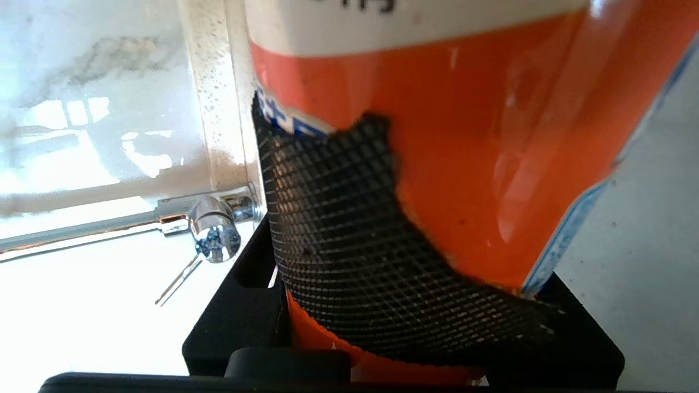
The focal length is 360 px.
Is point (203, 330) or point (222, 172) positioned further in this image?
point (222, 172)

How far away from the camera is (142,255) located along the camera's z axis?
0.46 meters

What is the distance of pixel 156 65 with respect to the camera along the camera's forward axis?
1.244ft

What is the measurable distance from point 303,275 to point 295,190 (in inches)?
0.76

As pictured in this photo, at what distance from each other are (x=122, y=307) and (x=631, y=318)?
56.4 cm

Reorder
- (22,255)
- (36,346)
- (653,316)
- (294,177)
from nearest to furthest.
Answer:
(294,177) < (653,316) < (22,255) < (36,346)

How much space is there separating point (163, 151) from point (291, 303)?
40.2 cm

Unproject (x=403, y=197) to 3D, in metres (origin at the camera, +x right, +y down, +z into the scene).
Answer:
(0.008, 0.000, 0.057)

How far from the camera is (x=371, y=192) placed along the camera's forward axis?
58mm

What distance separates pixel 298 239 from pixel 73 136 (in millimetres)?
422

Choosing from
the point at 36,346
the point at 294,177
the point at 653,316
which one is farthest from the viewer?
the point at 36,346

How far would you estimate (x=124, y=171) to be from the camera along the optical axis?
40.7 cm

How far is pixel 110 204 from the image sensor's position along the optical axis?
0.41 m

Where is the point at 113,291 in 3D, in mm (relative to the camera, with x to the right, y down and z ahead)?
(-308, 118, 457)

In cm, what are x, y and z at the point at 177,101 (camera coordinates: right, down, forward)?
(-19.7, -11.2, 40.2)

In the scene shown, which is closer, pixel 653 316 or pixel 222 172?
pixel 653 316

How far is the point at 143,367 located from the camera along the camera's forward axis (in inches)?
20.64

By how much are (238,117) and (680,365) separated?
47.1cm

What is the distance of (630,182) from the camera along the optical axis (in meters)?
0.27

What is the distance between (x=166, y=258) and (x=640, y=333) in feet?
1.68

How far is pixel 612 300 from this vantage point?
29.4 centimetres

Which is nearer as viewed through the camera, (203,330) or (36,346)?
(203,330)

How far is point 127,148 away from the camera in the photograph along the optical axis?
398mm
